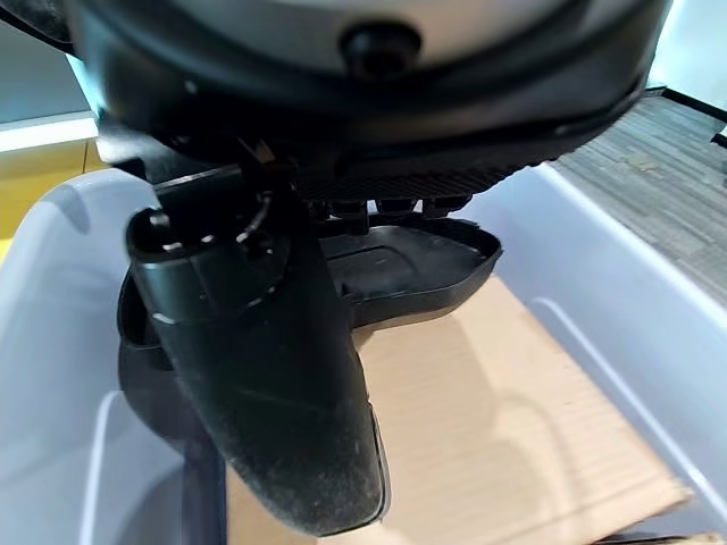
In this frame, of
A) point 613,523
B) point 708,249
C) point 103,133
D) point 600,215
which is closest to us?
point 103,133

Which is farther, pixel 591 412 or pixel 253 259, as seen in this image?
pixel 591 412

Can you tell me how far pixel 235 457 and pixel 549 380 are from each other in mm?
212

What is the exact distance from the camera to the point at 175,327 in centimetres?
6.5

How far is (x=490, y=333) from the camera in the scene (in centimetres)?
24.8

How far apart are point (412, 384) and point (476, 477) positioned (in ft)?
0.20

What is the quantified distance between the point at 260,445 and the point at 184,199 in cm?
5.7

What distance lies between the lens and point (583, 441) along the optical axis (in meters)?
0.20

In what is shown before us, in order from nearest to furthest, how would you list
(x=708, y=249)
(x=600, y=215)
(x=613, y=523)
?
(x=613, y=523)
(x=600, y=215)
(x=708, y=249)

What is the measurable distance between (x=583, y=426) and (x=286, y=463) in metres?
0.20

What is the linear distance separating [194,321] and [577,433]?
229mm

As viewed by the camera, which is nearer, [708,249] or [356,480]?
[356,480]

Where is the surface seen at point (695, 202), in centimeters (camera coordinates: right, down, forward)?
(105.9, -25.3, 108.7)

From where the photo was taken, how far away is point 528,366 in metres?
0.23

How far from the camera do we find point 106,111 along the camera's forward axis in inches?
2.16

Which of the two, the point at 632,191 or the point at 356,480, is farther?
the point at 632,191

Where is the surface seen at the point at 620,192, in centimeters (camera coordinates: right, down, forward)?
(83.4, -29.1, 111.5)

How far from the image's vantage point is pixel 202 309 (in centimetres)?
6.4

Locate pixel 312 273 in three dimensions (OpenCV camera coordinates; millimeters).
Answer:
(-11, -2, 72)

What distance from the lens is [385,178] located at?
0.07m

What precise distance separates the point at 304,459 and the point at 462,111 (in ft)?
0.27

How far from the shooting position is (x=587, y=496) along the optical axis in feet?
0.61

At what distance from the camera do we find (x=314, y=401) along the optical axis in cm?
7.8
